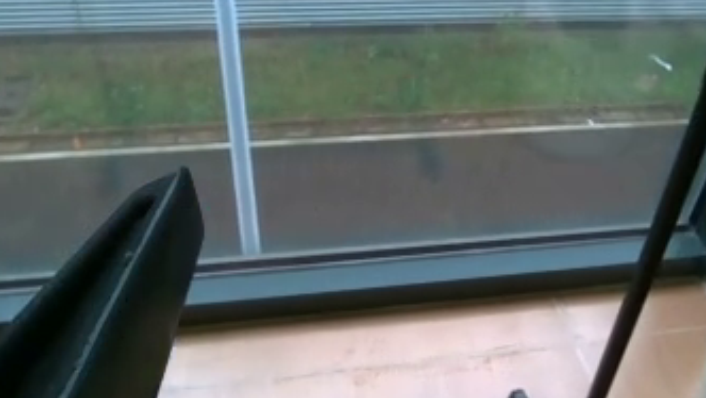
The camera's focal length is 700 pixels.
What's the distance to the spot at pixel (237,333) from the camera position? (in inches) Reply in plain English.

In camera coordinates, the spot at pixel (237,333) has a depth of 43.7 in.

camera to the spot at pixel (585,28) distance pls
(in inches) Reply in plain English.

In camera coordinates, the spot at pixel (585,28) has a depth of 41.4 in.

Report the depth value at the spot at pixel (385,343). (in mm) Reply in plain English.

The spot at pixel (385,343) is at a depth of 1082 mm.

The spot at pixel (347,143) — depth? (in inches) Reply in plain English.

Measured from the camera, the spot at pixel (347,143) is 45.2 in away.

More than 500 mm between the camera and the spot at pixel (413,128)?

yes

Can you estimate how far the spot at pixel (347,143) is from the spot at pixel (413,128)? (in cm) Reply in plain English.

The estimated distance from the spot at pixel (347,143) to the spot at pixel (413,128) is 11.1 cm.

